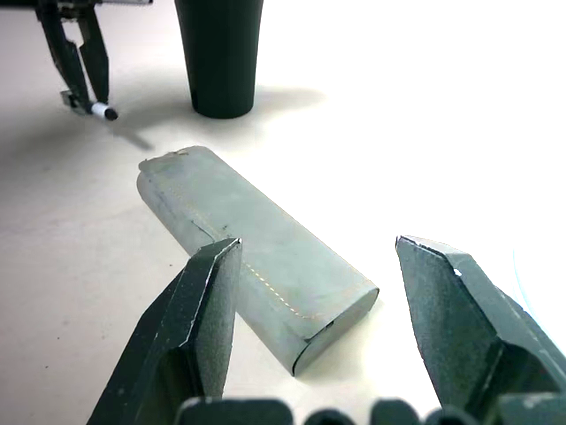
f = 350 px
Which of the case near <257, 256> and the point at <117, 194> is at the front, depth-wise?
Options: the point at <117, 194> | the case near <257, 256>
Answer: the case near <257, 256>
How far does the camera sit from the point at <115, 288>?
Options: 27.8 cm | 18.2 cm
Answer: 18.2 cm
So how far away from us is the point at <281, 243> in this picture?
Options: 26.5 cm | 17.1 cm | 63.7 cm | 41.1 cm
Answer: 17.1 cm
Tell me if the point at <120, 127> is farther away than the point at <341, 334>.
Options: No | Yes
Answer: Yes
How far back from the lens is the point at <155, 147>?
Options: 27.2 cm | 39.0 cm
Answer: 27.2 cm
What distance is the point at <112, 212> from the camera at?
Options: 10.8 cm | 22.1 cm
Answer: 22.1 cm
